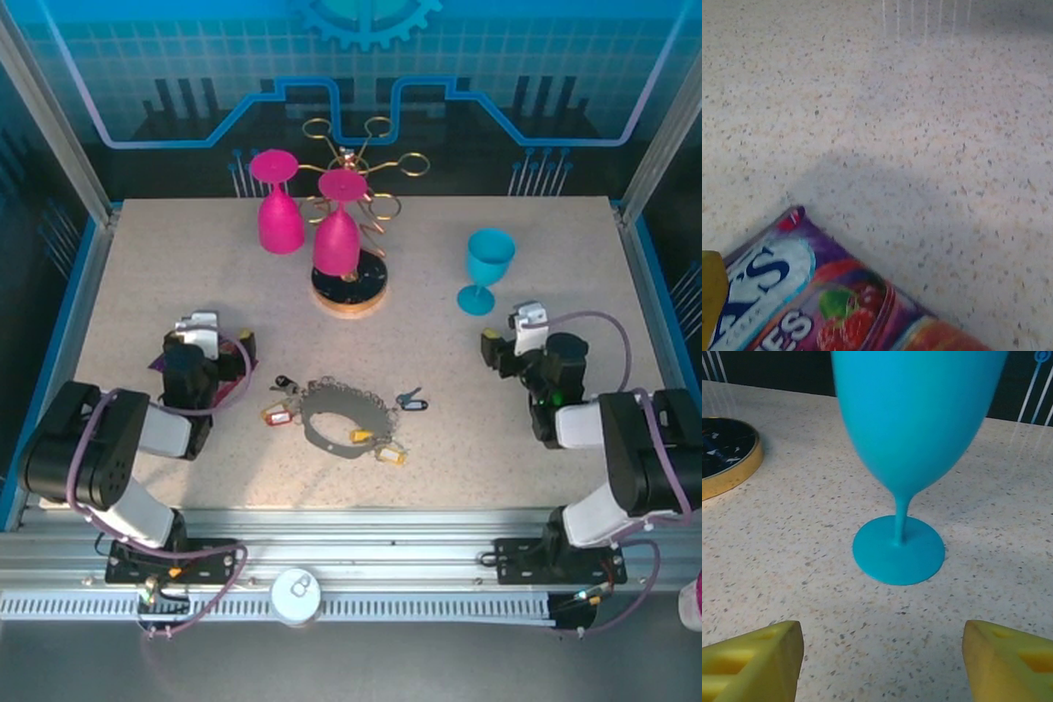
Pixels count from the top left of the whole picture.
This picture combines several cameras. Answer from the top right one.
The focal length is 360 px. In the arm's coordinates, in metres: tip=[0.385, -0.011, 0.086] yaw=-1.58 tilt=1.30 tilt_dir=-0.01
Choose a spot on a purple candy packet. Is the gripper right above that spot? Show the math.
Purple candy packet: at (815, 310)
Spot straight below the gripper: (903, 338)
Gap right in the picture: about -0.032 m
Gap up in the picture: about 0.009 m
Picture right, in the arm's axes = (cos(yaw), sin(yaw)) = (cos(-1.58), sin(-1.58)) = (-0.009, -1.000)
Picture up, in the arm's axes = (-sin(yaw), cos(yaw)) = (1.000, -0.009)
Move = gap right * picture right + gap up * picture up = -0.032 * (-0.009, -1.000) + 0.009 * (1.000, -0.009) = (0.009, 0.032) m
Target = tip + move = (0.385, -0.011) + (0.009, 0.032) = (0.394, 0.021) m
Length of the move = sqrt(0.009^2 + 0.032^2) = 0.033 m
Lined up (within 0.02 m)? 0.033 >= 0.02, so no
